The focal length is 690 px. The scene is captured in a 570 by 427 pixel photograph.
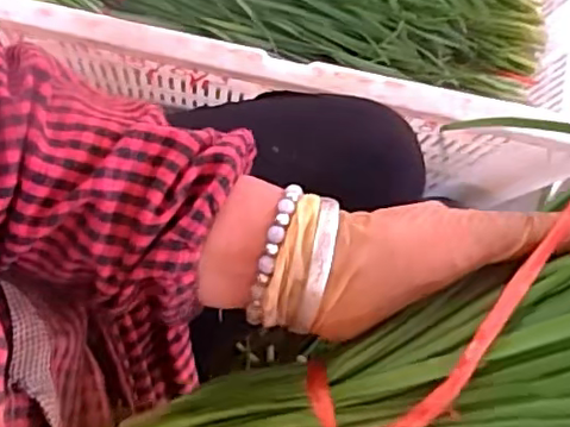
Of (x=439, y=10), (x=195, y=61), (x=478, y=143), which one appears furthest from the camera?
(x=439, y=10)

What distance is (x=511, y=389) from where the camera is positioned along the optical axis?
0.309m

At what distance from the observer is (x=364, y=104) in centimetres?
52.8

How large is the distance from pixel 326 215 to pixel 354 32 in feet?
1.416

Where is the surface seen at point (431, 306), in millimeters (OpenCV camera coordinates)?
(67, 42, 340)

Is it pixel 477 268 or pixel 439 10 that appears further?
pixel 439 10

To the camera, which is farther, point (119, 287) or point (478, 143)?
point (478, 143)

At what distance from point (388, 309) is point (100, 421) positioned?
178mm

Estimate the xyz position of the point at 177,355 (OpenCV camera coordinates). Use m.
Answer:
(-0.072, 0.094, 0.465)

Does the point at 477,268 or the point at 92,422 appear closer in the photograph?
the point at 477,268

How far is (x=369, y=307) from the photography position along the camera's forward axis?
1.086 ft

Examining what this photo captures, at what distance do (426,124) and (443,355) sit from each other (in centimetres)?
35.3

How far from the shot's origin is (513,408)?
1.007 feet

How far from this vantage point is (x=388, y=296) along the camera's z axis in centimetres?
32.7

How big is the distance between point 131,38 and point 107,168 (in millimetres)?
234

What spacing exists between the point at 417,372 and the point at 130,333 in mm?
200

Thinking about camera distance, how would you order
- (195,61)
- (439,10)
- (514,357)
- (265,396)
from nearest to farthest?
1. (514,357)
2. (265,396)
3. (195,61)
4. (439,10)

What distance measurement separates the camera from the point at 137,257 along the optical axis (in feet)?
1.040

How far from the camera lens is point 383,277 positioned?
320 millimetres

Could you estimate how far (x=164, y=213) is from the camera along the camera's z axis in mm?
312

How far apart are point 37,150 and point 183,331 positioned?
0.655 ft

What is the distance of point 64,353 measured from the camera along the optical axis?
34.7cm

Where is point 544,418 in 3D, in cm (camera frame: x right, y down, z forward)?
(10.1, 8.0, 30.2)
